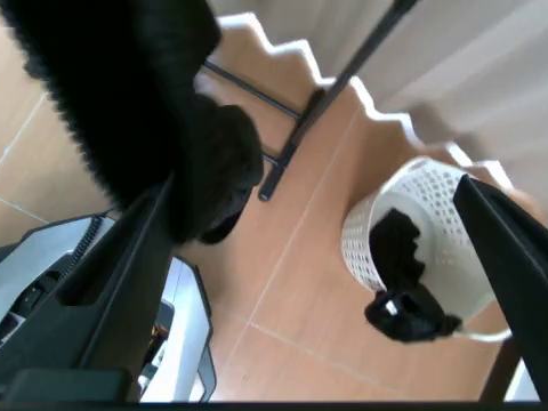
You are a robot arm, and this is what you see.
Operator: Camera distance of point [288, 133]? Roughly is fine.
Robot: Around 1.2 metres
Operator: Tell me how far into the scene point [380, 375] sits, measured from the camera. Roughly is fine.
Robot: Around 1.2 metres
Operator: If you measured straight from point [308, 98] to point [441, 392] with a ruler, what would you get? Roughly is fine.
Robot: Around 1.1 metres
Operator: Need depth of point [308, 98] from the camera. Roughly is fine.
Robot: Around 1.2 metres
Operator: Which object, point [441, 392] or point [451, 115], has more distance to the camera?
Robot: Point [441, 392]
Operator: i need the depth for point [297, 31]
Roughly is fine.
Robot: Around 1.1 metres
